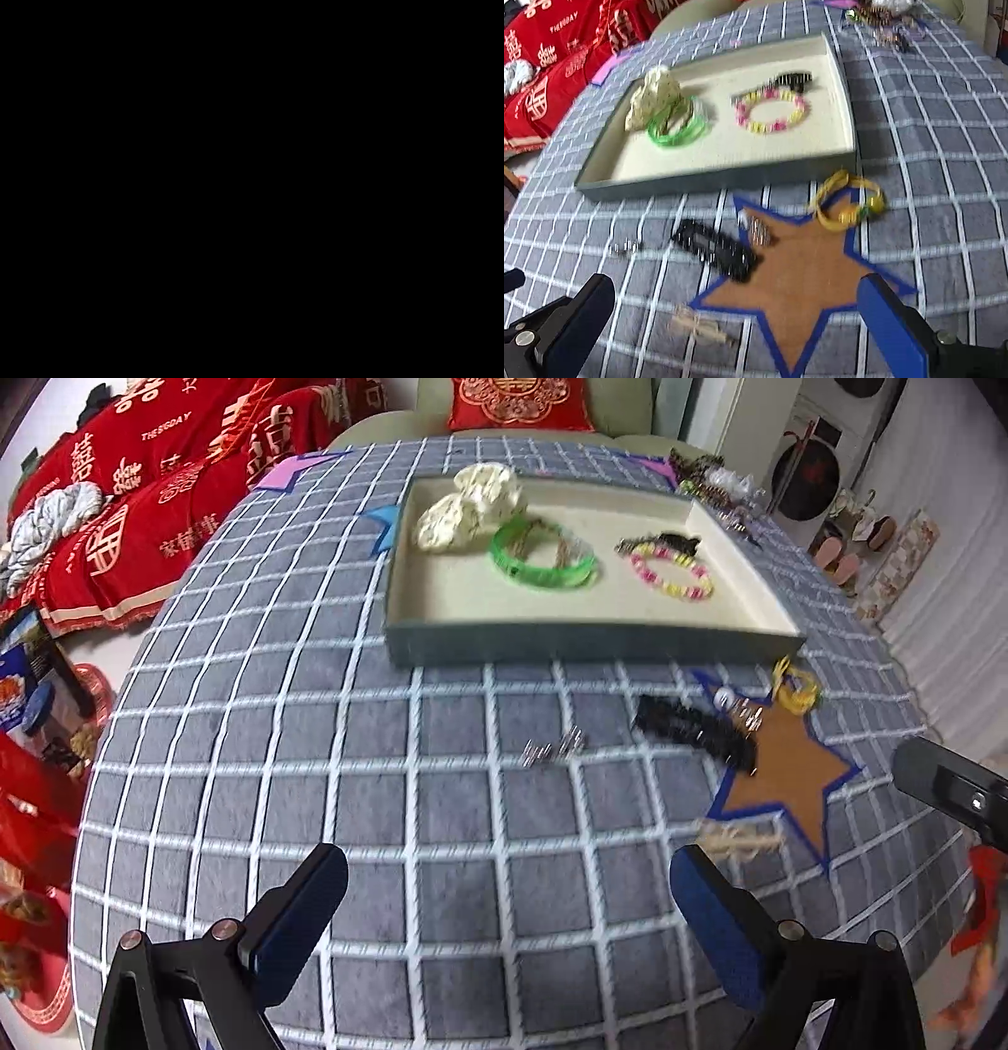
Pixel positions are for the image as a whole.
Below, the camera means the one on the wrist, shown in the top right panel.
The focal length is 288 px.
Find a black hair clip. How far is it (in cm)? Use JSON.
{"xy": [717, 245], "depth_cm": 22.2}
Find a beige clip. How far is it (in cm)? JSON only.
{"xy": [702, 326], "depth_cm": 19.2}
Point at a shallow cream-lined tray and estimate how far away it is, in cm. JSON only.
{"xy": [714, 182], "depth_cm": 24.5}
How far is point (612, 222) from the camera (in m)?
0.283
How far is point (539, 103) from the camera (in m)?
1.270
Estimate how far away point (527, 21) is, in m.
1.403
